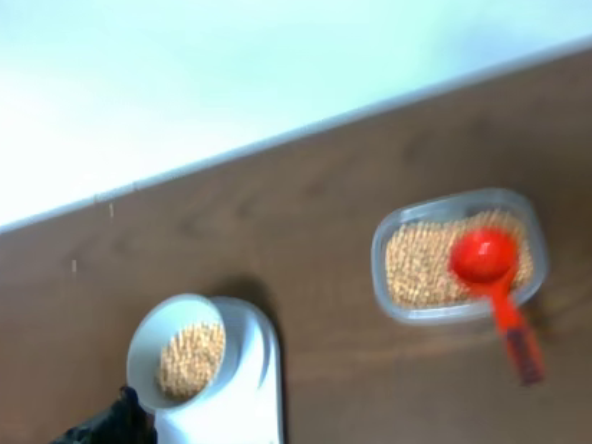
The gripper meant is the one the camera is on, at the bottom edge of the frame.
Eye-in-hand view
Operator: What lateral correction lines the TCP up with the scoop at column 486, row 252 in cm?
Robot: right by 11.6cm
Operator: How far must the end effector move forward until its tips are level with the scoop at column 486, row 252 in cm?
Robot: approximately 34.4cm
